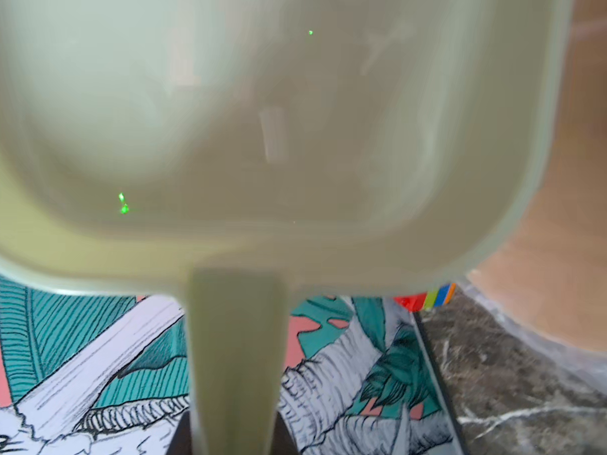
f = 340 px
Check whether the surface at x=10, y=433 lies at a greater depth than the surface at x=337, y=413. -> No.
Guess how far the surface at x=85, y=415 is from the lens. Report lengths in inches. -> It's 12.5 inches away.
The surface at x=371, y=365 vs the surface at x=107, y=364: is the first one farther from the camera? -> Yes.
